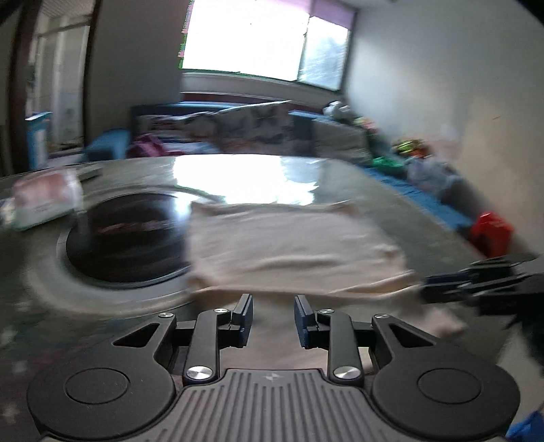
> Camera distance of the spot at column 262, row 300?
0.23 m
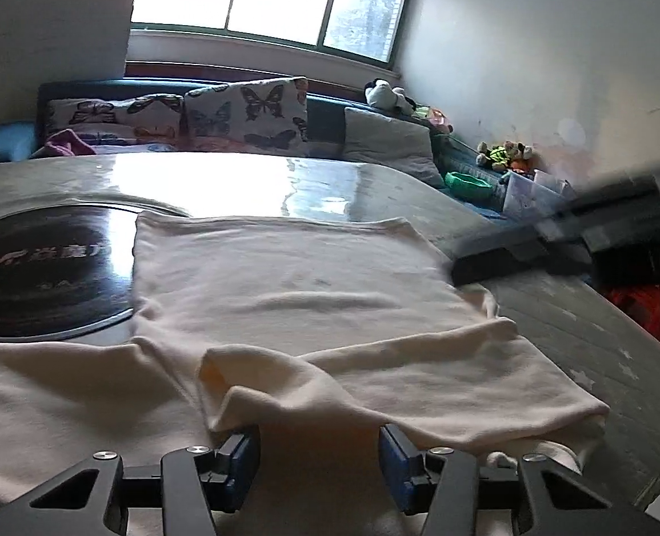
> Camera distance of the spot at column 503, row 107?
2.35 m
